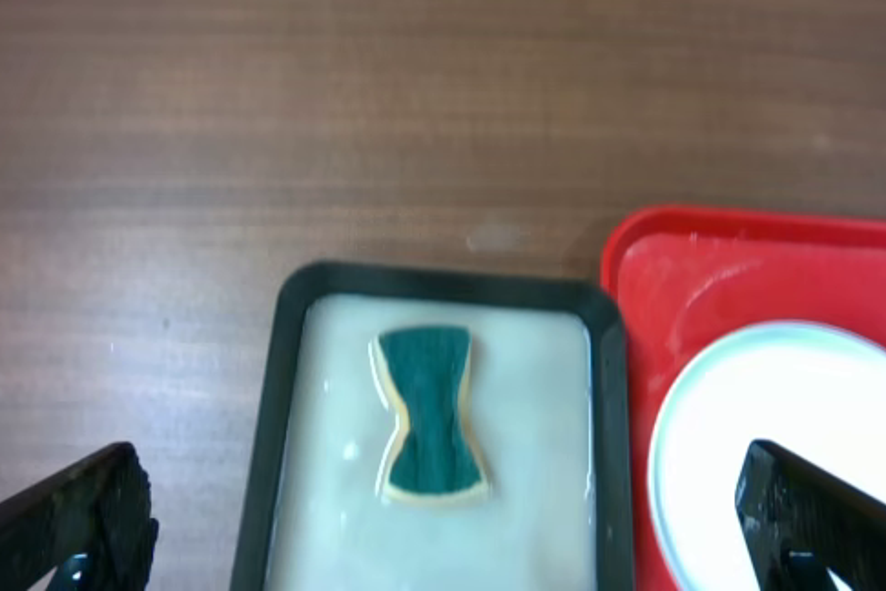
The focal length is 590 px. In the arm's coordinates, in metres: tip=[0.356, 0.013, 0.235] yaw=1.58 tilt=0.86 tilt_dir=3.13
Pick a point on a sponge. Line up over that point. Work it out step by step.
Sponge: pixel (429, 413)
Going straight down, the gripper lands at: (429, 501)
Gap right in the picture ≈ -0.001 m
Gap up in the picture ≈ 0.043 m
Picture right, in the arm's axes = (cos(yaw), sin(yaw)) = (cos(1.58), sin(1.58)) = (-0.009, 1.000)
Picture up, in the arm's axes = (-sin(yaw), cos(yaw)) = (-1.000, -0.009)
Move = gap right × picture right + gap up × picture up = -0.001 × (-0.009, 1.000) + 0.043 × (-1.000, -0.009) = (-0.043, -0.001) m
New position = tip + move = (0.356, 0.013) + (-0.043, -0.001) = (0.313, 0.012) m
Length of the move = √((-0.043)² + (-0.001)²) = 0.043 m
Already lined up (within 0.02 m)? 0.043 ≥ 0.02, so no
